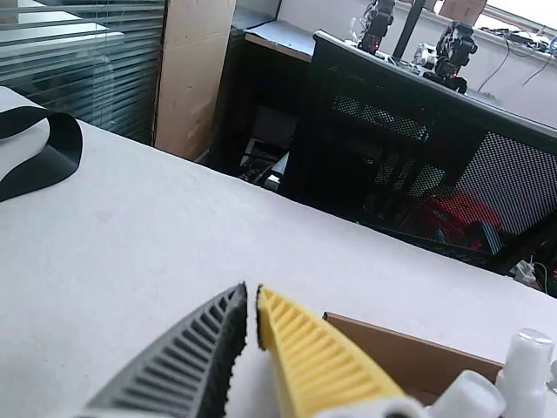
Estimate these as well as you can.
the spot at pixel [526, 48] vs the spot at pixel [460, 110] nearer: The spot at pixel [460, 110]
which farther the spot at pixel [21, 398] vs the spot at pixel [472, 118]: The spot at pixel [472, 118]
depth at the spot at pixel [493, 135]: 68.5 cm
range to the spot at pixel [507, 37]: 215.0 cm
